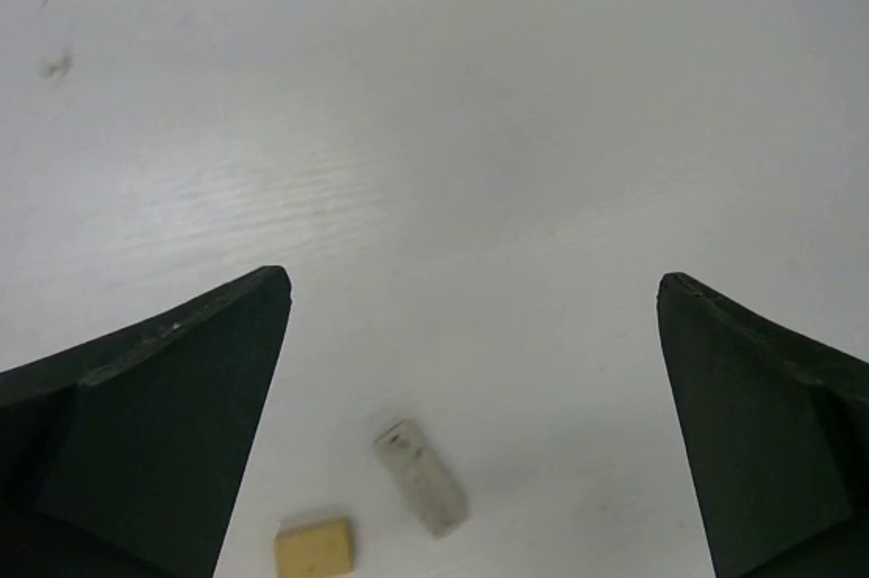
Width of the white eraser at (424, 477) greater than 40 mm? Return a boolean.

False

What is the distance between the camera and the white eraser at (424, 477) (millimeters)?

The depth is 293 mm.

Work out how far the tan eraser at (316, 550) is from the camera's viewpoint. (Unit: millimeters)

The tan eraser at (316, 550) sits about 272 mm away.

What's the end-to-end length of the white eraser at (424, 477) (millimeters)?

I make the white eraser at (424, 477) about 57 mm.

